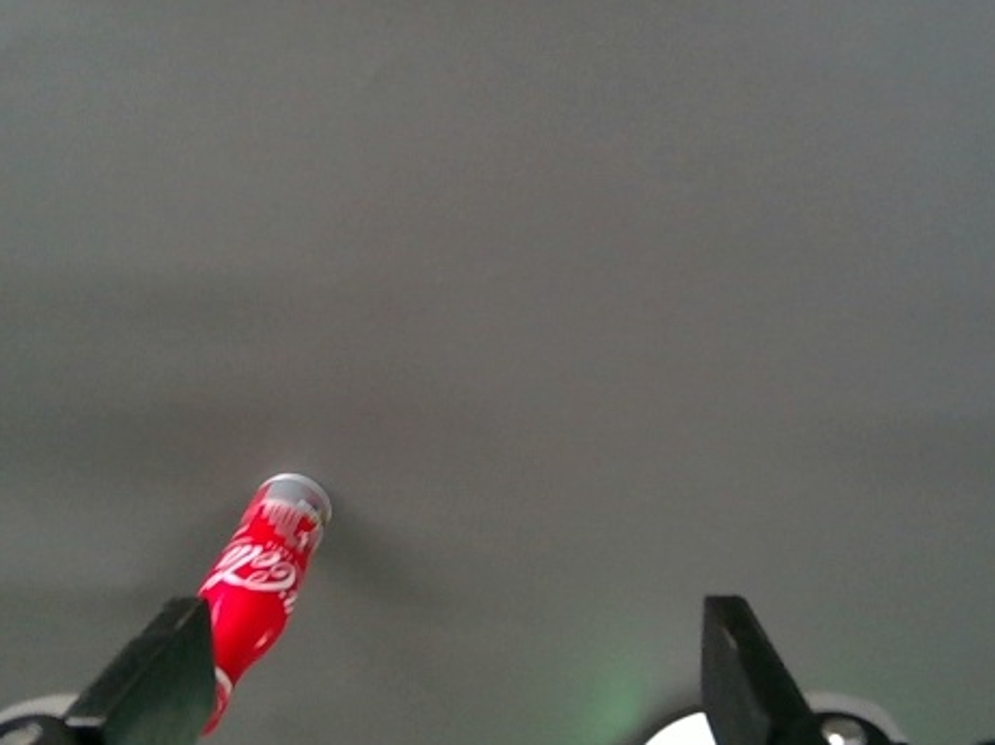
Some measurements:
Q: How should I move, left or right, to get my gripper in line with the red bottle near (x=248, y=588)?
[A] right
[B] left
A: B
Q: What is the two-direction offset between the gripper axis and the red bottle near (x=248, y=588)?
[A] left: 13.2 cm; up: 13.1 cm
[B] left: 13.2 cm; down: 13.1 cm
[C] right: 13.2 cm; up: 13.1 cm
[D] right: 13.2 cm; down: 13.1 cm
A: B
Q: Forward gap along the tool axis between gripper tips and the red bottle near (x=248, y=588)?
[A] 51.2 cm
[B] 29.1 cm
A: B
